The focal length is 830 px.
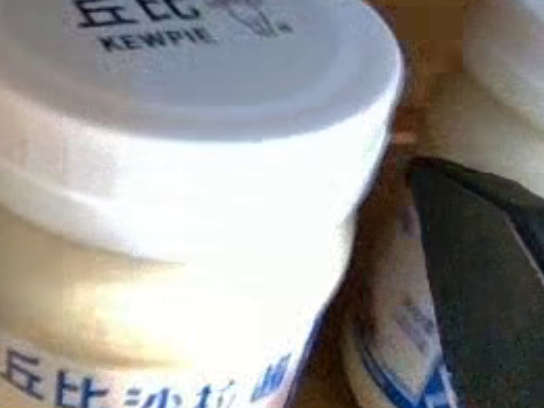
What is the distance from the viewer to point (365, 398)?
0.543 feet

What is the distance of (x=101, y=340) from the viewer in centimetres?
8.7

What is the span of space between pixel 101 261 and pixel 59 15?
0.028 meters

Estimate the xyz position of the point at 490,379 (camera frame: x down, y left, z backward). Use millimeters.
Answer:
(19, -23, -95)

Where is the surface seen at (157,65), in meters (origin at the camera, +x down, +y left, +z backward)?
(-0.014, 0.012, -0.084)

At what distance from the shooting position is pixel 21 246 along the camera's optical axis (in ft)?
0.273

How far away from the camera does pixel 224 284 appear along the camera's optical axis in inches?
3.42

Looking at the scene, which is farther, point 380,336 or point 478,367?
point 380,336

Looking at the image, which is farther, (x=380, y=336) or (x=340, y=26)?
(x=380, y=336)

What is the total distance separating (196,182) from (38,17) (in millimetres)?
28

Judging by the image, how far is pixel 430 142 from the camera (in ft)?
0.453

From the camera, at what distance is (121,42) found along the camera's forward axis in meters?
0.086

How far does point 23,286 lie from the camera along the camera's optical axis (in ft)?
0.280

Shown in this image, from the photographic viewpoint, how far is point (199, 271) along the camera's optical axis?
0.278 feet

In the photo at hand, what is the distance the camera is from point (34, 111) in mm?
74

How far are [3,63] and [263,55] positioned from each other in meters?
0.029

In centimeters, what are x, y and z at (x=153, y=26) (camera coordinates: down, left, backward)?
(-2.0, 1.3, -9.0)

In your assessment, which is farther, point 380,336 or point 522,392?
point 380,336

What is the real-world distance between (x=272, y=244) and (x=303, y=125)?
0.043 ft

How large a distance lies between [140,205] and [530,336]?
0.041 m
